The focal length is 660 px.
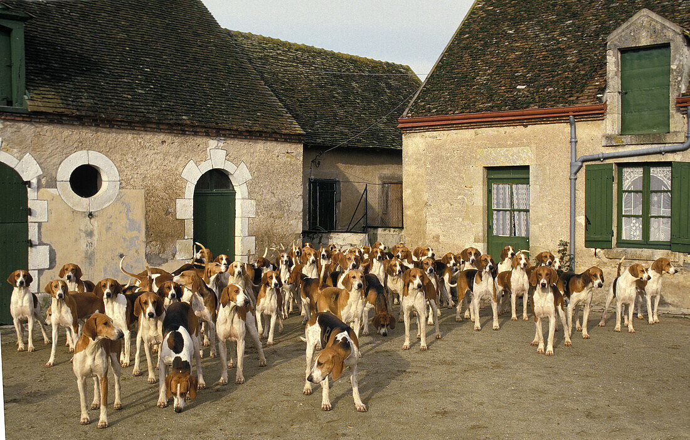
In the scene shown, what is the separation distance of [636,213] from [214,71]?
30.1ft

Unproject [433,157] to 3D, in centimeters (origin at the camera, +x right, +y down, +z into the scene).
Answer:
(190, -135, 1420)

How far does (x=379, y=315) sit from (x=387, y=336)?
725 millimetres

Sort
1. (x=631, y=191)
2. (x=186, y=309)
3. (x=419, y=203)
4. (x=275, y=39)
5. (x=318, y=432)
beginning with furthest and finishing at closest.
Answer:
(x=275, y=39) → (x=419, y=203) → (x=631, y=191) → (x=186, y=309) → (x=318, y=432)

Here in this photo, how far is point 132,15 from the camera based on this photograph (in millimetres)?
14656

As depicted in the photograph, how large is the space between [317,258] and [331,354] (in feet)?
19.9

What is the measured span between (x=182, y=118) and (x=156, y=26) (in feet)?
11.0

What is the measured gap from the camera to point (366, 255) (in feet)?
39.9

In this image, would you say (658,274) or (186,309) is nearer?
(186,309)

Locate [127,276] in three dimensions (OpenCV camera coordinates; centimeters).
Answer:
(-405, 105, 1227)

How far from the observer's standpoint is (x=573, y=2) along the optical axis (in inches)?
571

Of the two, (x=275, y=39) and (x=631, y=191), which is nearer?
(x=631, y=191)

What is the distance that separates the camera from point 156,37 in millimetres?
14453

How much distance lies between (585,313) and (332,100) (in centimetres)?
1155

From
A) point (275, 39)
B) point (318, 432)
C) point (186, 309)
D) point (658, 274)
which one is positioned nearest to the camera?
point (318, 432)

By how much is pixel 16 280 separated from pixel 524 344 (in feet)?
22.7

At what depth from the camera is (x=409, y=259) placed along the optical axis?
11.8 m

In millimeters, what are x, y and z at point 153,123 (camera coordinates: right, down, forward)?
(-3585, -1795, 12336)

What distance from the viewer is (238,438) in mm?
5711

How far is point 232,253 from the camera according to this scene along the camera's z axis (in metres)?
14.0

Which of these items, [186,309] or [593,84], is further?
[593,84]

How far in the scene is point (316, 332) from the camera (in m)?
6.95

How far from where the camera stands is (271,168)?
46.6 feet
